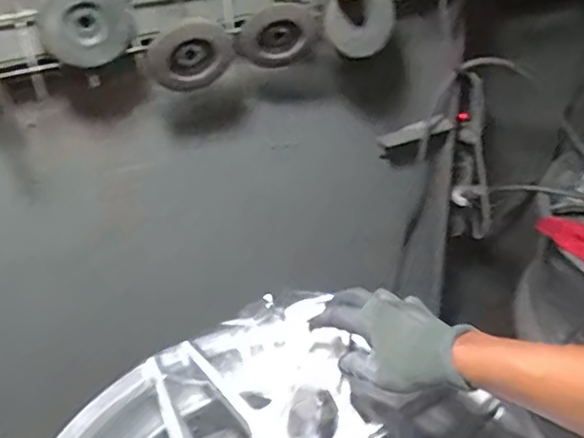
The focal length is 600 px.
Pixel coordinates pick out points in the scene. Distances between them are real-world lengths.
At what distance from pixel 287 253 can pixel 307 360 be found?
0.265 metres

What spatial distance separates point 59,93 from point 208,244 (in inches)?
12.43

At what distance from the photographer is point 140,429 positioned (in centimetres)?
67.9

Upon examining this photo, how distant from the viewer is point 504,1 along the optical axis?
87.3 cm

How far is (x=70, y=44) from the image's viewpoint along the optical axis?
59.6cm

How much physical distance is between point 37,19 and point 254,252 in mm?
458

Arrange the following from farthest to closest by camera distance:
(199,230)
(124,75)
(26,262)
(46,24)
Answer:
(199,230) > (26,262) > (124,75) > (46,24)

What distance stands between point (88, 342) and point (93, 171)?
0.801 ft

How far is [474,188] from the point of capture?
2.945 feet

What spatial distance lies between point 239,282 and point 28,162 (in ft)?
1.191

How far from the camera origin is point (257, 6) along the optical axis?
66.4 centimetres

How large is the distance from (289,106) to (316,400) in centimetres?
37.2

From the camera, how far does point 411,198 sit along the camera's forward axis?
0.926 m

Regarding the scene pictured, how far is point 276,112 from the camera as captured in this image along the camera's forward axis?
79.6cm

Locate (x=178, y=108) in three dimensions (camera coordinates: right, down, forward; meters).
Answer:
(-0.141, -0.138, 0.757)

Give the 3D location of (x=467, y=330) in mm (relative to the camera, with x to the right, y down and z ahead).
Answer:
(153, 96, 522)

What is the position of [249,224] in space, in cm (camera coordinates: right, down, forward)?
(-6.3, 0.8, 90.1)

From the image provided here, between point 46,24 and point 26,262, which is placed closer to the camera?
point 46,24

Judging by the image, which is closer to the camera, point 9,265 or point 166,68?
point 166,68

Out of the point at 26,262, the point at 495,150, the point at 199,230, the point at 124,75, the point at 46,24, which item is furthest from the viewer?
the point at 495,150

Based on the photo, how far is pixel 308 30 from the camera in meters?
0.680

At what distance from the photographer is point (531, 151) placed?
3.325 feet

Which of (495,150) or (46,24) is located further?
(495,150)
